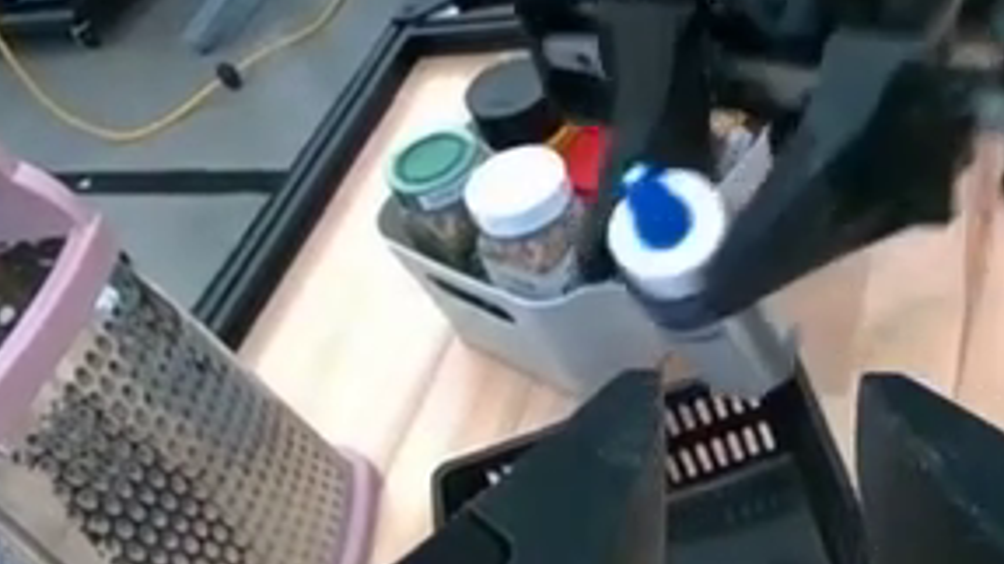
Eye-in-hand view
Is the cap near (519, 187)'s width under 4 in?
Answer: Yes
